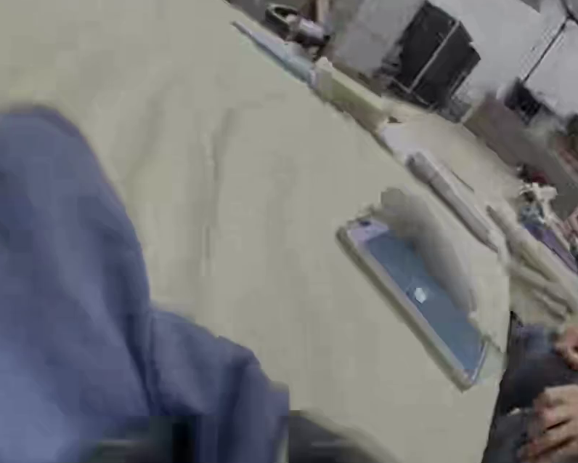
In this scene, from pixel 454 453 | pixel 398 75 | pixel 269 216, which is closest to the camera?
pixel 454 453

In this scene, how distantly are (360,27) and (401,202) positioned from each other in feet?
15.509

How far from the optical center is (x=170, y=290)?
0.180m

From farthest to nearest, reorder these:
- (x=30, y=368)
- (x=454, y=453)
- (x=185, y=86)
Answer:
(x=185, y=86)
(x=454, y=453)
(x=30, y=368)

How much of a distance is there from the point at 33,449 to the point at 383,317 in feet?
0.734

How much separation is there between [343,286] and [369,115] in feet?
1.364

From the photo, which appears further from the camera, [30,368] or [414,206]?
[414,206]

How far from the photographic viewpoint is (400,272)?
31.7 centimetres

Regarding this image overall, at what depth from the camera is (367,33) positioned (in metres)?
4.531

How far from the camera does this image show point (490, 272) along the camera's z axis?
48.4 centimetres

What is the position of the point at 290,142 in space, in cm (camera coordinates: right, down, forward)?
(0.3, -8.4, 38.6)

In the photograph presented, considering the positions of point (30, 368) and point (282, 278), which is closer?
point (30, 368)

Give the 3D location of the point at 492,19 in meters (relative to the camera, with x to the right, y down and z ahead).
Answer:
(3.408, -3.338, 5.709)

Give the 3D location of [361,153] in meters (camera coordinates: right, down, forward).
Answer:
(0.092, -0.096, 0.505)

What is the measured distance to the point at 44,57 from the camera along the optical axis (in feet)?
0.843

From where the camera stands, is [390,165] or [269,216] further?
[390,165]

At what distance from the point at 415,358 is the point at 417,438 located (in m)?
0.060

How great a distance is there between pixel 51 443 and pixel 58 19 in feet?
1.251

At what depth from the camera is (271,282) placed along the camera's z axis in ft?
0.741

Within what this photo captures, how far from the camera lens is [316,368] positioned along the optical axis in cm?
20.0

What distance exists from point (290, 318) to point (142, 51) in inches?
11.72

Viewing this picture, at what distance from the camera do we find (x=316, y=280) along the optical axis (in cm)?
25.3

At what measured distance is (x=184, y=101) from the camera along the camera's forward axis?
0.325 metres
